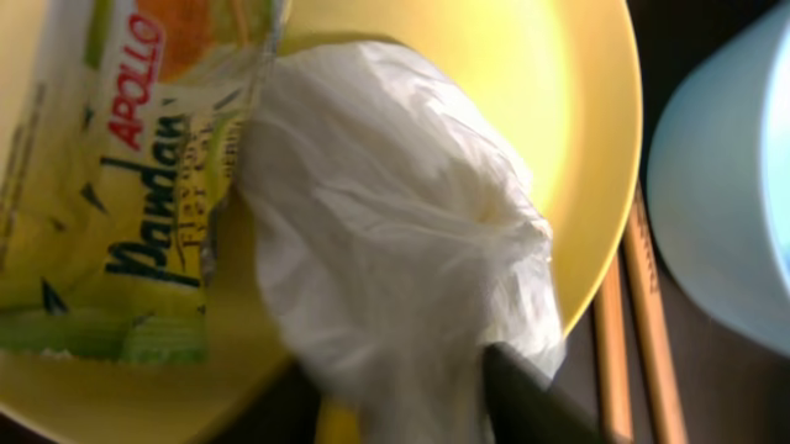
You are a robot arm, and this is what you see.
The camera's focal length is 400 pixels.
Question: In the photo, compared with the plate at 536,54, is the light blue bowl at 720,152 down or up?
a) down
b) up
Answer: a

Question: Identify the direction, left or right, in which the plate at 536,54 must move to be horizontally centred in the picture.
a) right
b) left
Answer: b

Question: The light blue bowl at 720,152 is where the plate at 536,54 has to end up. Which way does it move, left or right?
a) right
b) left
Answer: a

